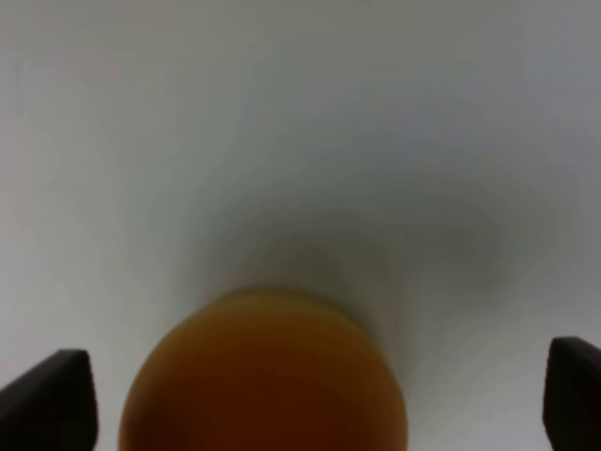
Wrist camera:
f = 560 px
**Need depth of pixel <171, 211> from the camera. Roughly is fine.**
roughly 0.16m

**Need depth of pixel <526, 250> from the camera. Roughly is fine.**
roughly 0.15m

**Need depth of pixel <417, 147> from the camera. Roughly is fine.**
roughly 0.15m

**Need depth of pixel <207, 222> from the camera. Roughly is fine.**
roughly 0.16m

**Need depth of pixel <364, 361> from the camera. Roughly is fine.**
roughly 0.13m

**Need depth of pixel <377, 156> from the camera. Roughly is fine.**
roughly 0.15m

